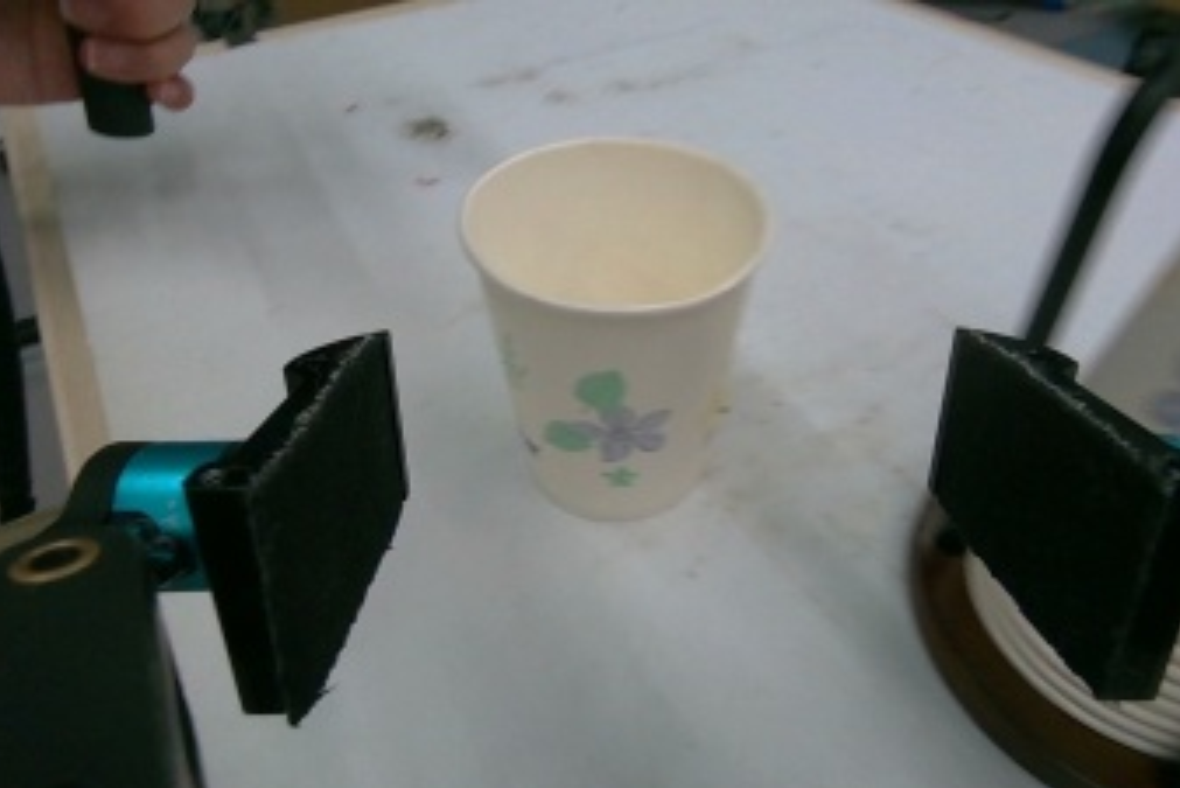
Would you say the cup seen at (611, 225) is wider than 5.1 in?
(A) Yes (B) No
B
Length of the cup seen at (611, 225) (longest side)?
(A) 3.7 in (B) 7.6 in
A
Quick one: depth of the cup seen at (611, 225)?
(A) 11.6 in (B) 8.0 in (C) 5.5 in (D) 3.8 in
B
